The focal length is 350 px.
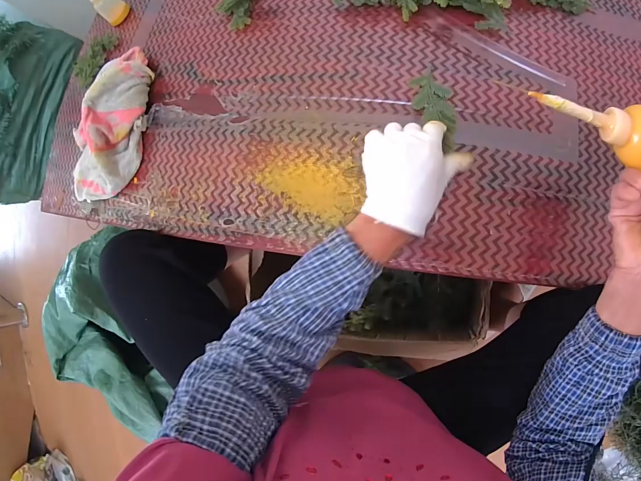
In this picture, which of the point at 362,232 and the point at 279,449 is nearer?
the point at 279,449

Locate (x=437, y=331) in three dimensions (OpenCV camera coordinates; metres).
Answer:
(0.211, 0.169, 0.608)

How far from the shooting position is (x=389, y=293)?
62.5cm

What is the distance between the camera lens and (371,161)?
1.121 ft

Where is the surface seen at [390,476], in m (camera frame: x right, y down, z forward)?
(0.051, 0.204, 0.250)

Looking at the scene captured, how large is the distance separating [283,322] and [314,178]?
198 millimetres

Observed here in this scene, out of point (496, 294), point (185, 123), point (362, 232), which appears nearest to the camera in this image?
point (362, 232)

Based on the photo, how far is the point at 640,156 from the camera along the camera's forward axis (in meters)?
0.176

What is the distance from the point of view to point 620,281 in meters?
0.202

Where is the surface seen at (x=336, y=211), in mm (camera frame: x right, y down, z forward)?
(20, -35, 429)

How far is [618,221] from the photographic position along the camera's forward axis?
211 mm

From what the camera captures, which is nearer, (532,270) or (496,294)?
(532,270)

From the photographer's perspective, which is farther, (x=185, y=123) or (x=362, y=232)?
(x=185, y=123)

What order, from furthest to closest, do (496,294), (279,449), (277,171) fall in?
(496,294), (277,171), (279,449)

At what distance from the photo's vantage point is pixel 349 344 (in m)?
0.647

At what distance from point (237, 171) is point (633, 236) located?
461mm

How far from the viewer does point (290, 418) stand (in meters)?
0.321

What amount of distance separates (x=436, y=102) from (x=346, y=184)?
0.490 feet

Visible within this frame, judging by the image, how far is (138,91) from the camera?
19.44 inches

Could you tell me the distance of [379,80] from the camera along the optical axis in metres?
0.420

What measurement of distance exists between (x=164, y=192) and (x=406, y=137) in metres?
0.375

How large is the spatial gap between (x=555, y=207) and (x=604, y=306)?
17.5 centimetres

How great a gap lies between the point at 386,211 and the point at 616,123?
0.224 m
